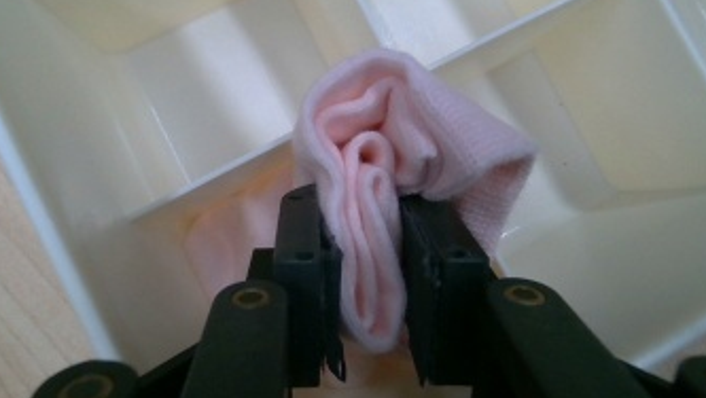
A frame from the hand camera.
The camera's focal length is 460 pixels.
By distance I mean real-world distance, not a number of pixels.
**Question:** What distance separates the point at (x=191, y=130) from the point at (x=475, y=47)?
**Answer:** 8.5cm.

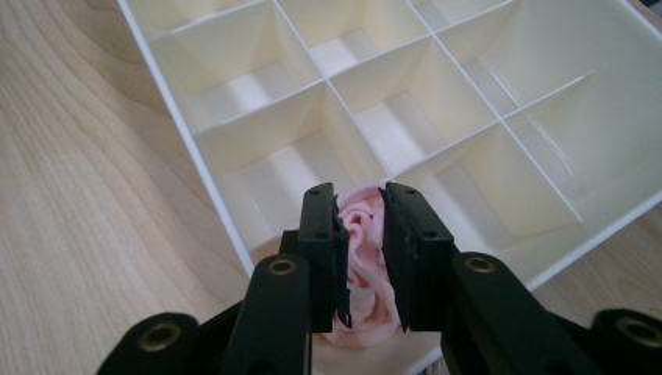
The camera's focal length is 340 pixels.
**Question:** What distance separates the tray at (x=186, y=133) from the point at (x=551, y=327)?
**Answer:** 11.2cm.

